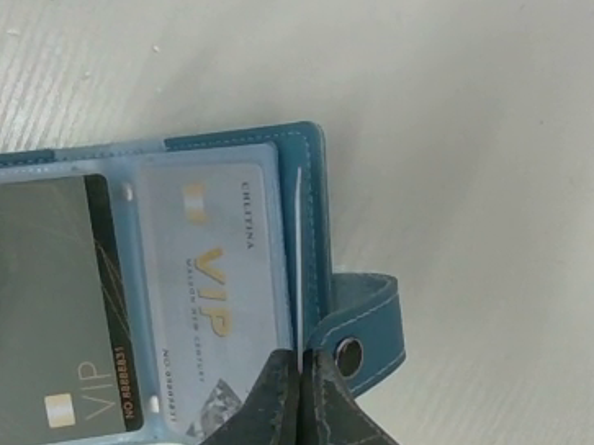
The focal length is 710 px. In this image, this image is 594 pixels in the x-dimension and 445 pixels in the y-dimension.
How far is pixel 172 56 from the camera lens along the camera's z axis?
234mm

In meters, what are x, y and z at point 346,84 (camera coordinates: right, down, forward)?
(0.017, -0.046, 0.241)

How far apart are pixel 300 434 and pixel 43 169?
0.16 meters

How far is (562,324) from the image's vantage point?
0.850ft

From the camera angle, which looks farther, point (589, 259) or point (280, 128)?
point (589, 259)

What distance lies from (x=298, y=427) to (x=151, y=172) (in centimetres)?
13.0

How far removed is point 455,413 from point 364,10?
0.480 ft

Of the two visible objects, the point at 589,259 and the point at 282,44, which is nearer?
the point at 282,44

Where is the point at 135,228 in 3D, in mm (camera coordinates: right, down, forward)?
(-50, 2, 222)

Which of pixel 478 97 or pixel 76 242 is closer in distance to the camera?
pixel 76 242

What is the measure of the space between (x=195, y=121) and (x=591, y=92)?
13.9 cm

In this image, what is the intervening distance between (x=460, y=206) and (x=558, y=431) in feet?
0.32

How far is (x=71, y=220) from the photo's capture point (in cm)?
22.4

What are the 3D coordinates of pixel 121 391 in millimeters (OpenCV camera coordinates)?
(-57, 56, 229)

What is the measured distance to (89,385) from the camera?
227 millimetres

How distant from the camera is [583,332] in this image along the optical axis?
260 mm

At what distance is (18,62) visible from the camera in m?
0.23

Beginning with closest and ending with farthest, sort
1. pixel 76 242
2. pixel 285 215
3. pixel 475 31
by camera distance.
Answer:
pixel 285 215 < pixel 76 242 < pixel 475 31

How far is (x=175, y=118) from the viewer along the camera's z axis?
23.5 centimetres

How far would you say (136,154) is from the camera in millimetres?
224

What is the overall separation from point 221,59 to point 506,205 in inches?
4.36

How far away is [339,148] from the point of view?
0.24 metres

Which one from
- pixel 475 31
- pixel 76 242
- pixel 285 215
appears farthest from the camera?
pixel 475 31
